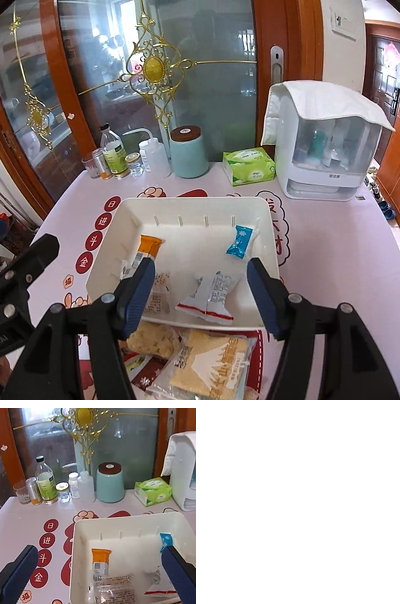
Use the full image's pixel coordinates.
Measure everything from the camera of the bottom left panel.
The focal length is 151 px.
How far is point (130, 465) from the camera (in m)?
0.641
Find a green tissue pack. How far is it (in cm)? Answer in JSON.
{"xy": [153, 490], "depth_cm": 54.2}
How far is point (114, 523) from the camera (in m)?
0.415
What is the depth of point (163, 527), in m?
0.435
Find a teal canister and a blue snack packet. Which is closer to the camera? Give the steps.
Teal canister: at (110, 482), depth: about 53.9 cm
Blue snack packet: at (166, 540), depth: about 41.2 cm
Comparison: 41.2 < 53.9
Answer: blue snack packet
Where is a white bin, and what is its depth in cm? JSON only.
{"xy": [125, 519], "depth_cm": 40.9}
